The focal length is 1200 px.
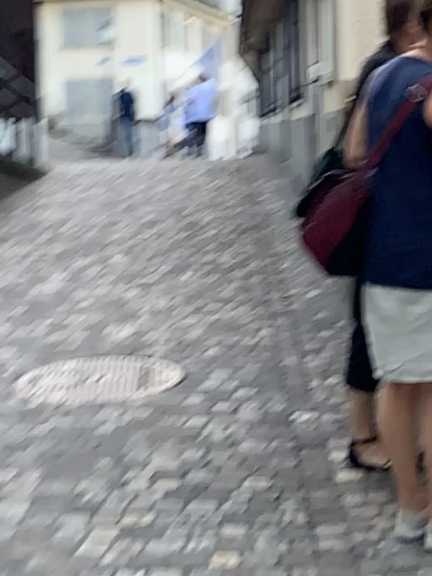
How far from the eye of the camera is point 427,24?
3.34 meters

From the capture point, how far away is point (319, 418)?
4611 millimetres

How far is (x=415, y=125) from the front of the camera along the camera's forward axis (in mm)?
3317

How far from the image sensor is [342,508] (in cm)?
374
